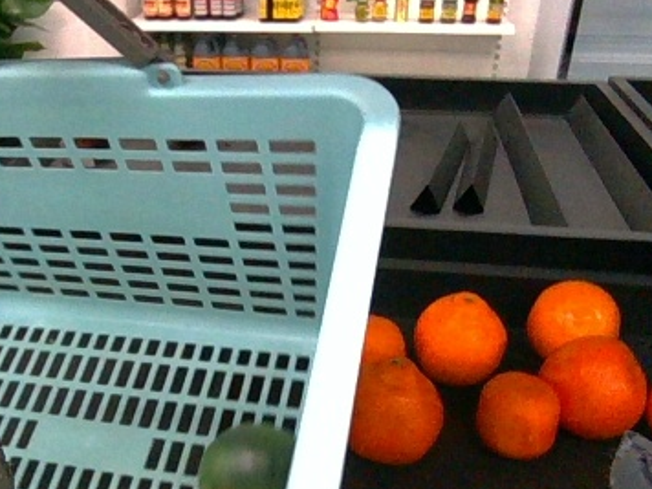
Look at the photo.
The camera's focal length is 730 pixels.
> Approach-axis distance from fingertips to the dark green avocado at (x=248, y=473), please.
That'd be 23 centimeters.
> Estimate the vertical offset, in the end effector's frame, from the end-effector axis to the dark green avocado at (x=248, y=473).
Move the gripper 23 centimeters down.
